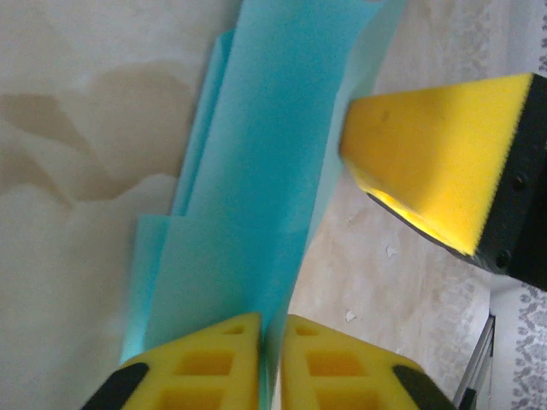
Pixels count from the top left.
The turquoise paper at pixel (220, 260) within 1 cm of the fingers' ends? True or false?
false
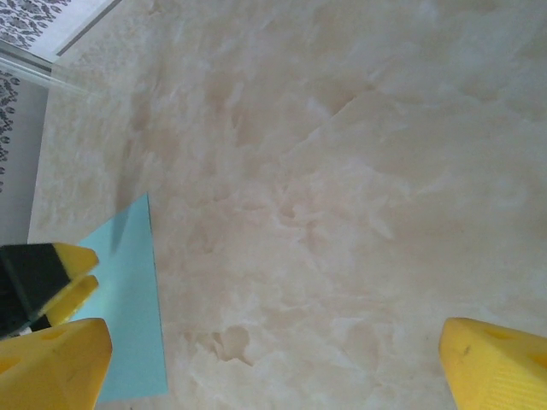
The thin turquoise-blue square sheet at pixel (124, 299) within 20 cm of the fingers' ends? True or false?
false
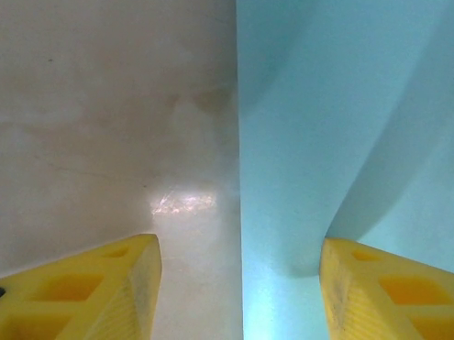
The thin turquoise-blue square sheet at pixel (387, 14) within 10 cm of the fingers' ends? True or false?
true
